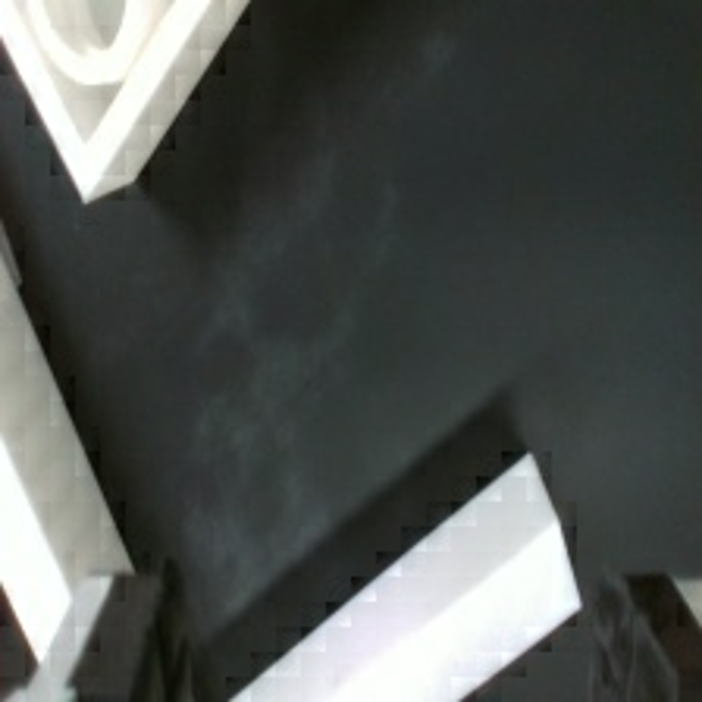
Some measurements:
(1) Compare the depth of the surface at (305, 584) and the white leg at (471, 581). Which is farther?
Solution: the surface at (305, 584)
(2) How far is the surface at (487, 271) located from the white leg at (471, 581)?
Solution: 6.1 cm
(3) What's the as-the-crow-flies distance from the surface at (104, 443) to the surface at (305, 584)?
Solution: 8.3 cm
